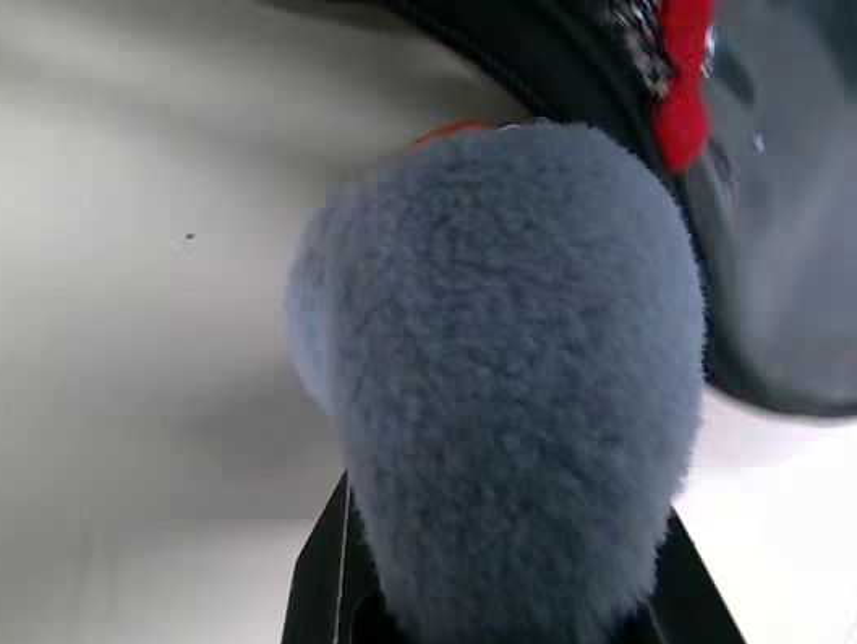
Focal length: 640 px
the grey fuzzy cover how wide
About 3.6 cm, judging by the image.
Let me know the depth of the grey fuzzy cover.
Somewhere near 5.4 cm.
